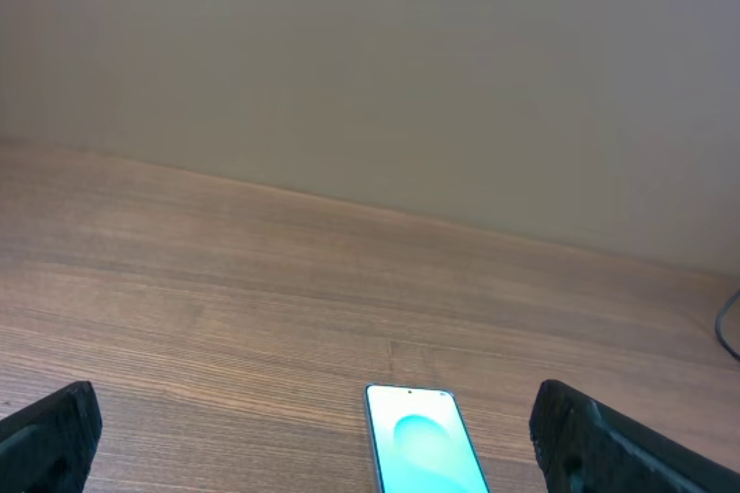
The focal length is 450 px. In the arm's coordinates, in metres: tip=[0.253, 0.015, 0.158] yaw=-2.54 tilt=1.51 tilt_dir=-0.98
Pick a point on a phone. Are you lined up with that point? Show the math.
Phone: at (422, 447)
Going straight down, the gripper lands: below the image
Offset right in the image: about 0.105 m
Offset up in the image: about 0.123 m
Image right, in the arm's axes = (cos(yaw), sin(yaw)) = (cos(-2.54), sin(-2.54)) = (-0.824, -0.566)
Image up, in the arm's axes = (-sin(yaw), cos(yaw)) = (0.566, -0.824)
Move = offset right * image right + offset up * image up = 0.105 * (-0.824, -0.566) + 0.123 * (0.566, -0.824) = (-0.017, -0.161) m
Goal = tip + move = (0.253, 0.015) + (-0.017, -0.161) = (0.236, -0.146) m
Distance to move = sqrt((-0.017)^2 + (-0.161)^2) = 0.162 m
Lined up (within 0.02 m)? 0.162 >= 0.02, so no
